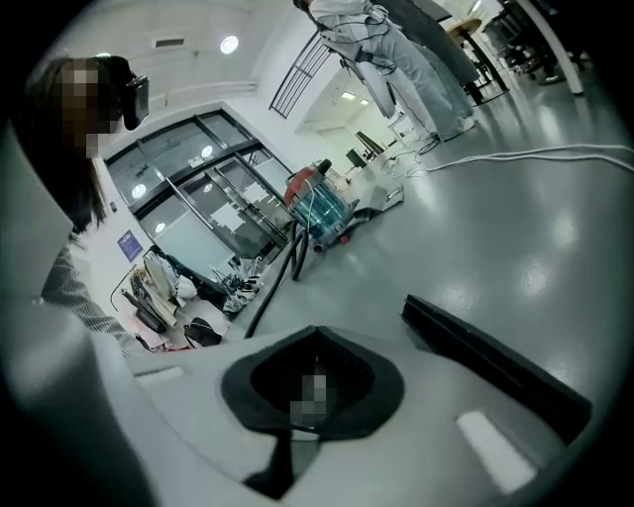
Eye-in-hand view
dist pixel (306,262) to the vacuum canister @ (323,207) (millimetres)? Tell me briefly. roughly 439 mm
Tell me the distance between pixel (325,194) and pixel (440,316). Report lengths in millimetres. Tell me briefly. Somewhere around 742 mm.
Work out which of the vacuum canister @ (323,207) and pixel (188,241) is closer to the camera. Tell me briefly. The vacuum canister @ (323,207) is nearer.
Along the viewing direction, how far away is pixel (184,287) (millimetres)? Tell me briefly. The camera is 1497 mm from pixel (184,287).
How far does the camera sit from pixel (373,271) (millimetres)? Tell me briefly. I'd say 438 mm.
